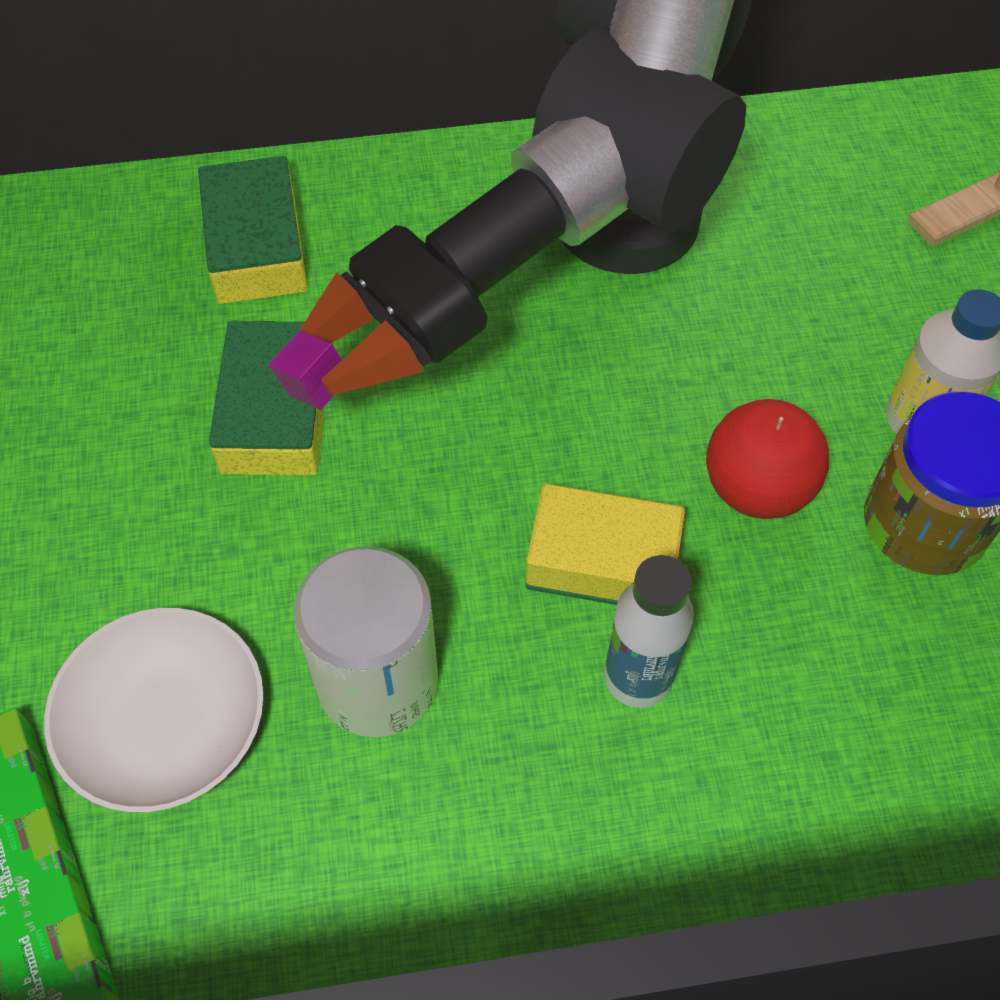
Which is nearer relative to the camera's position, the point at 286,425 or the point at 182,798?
the point at 182,798

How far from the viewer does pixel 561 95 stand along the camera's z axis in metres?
0.711

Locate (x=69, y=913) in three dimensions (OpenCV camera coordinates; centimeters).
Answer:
(-22.8, 21.9, 66.7)

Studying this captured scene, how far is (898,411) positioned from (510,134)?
0.387 m

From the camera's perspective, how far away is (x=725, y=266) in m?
0.944

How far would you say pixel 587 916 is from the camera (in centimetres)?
70.1

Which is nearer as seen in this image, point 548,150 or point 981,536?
point 548,150

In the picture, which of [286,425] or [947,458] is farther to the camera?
[286,425]

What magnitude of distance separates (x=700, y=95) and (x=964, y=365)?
247 millimetres

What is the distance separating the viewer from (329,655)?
2.173 ft

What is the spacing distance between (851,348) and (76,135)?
3.015ft

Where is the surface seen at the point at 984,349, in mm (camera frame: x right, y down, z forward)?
(302, -94, 783)

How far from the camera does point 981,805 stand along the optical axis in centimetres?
73.4

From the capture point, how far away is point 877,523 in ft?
2.638

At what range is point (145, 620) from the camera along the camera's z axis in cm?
76.3

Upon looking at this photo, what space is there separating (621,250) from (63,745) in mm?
505

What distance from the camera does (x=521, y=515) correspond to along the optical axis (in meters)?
0.833
